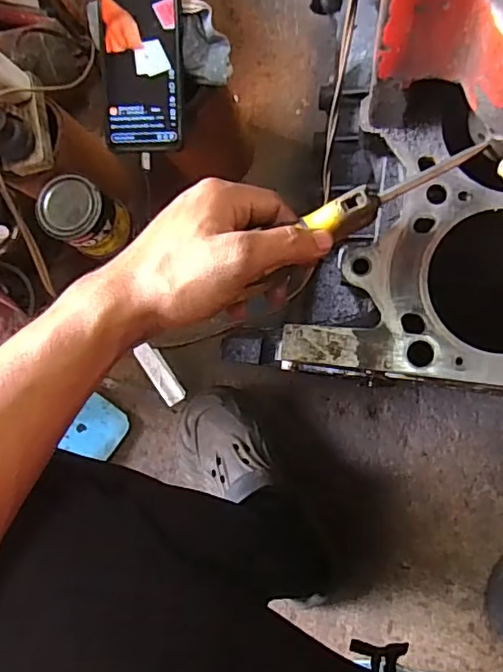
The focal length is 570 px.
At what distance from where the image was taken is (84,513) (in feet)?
1.12

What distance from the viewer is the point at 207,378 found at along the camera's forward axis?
0.72 m

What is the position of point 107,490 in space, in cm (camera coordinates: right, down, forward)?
(-9.1, 9.9, 37.2)

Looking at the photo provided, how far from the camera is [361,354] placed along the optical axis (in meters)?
0.36

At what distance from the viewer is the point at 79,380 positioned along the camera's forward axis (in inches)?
11.16

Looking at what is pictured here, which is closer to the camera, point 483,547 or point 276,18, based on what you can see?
point 483,547

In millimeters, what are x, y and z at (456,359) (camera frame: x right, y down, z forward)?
(129, 15, 347)

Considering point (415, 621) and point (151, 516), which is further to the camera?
point (415, 621)

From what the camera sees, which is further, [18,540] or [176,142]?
[176,142]

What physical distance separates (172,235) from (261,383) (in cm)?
41.9

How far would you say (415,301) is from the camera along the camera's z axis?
35.6cm

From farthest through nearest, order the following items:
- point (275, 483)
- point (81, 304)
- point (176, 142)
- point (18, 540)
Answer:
point (275, 483)
point (176, 142)
point (18, 540)
point (81, 304)

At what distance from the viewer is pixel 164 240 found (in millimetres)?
293

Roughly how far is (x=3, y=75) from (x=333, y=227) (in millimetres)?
404

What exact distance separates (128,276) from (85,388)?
0.06 metres

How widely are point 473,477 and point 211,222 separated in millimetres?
493

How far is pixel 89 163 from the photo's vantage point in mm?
637

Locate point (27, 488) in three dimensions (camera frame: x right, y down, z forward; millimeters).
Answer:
(-107, 73, 283)

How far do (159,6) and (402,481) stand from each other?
54.9 cm

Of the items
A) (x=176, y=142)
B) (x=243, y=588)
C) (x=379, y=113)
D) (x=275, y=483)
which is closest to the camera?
(x=379, y=113)

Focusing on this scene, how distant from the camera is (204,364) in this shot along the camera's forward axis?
0.72 m

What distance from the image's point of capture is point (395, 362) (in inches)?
13.97
